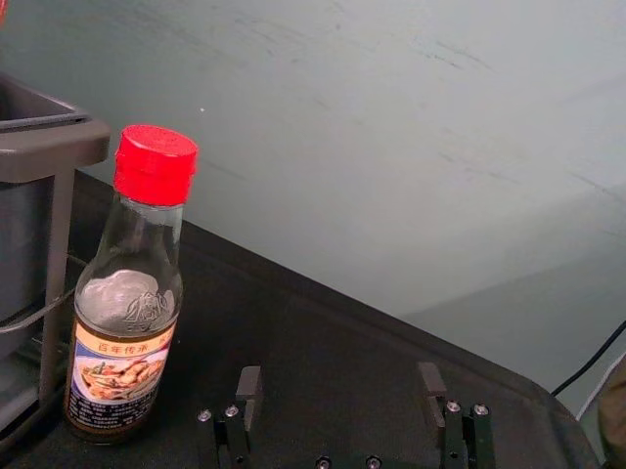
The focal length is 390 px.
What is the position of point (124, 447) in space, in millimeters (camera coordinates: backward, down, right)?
(-220, 122, -108)

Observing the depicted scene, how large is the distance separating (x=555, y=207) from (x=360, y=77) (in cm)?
38.5

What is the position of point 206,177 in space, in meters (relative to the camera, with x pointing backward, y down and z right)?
(-0.747, -0.113, -0.204)

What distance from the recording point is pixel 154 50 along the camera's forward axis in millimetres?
666

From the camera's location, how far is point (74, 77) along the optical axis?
723 mm

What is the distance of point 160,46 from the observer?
2.166 feet

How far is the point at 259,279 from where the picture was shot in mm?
366

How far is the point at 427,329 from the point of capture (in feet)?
2.55

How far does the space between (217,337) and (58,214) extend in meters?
0.17

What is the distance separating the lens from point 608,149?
57.9cm

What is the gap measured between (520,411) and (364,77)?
499mm

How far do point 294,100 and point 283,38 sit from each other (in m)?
0.10

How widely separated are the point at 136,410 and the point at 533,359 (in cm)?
77.8

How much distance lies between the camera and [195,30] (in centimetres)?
63.7

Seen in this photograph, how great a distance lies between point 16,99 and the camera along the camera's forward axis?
0.16 meters

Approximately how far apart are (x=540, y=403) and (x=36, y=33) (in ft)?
3.18

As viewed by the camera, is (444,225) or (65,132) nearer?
(65,132)

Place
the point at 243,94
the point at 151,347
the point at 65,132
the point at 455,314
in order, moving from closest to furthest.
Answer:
the point at 65,132 < the point at 151,347 < the point at 243,94 < the point at 455,314

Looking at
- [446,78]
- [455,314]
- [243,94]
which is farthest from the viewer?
[455,314]

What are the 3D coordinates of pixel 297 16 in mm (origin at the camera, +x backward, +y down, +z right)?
(-592, -340, -22)

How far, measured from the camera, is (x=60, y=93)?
74.4 cm

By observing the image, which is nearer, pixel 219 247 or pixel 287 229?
pixel 219 247

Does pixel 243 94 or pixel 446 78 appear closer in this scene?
pixel 446 78
